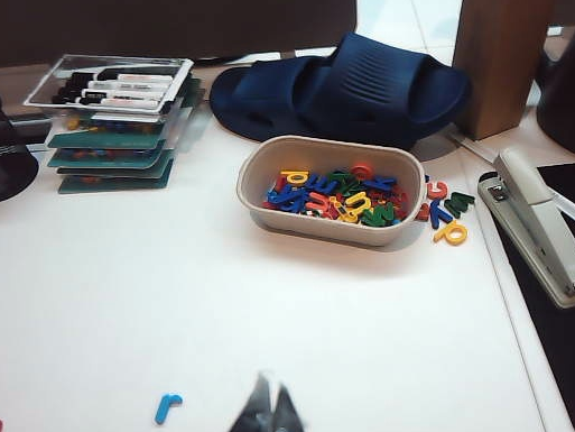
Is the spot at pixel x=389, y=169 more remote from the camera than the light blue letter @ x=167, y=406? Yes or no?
Yes

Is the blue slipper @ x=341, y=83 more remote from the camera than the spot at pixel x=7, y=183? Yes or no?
No

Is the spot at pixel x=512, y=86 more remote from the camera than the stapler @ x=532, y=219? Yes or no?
Yes

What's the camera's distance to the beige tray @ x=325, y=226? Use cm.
49.8 cm

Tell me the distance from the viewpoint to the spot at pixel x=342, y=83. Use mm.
539 mm

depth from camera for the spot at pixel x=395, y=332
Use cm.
45.4 cm

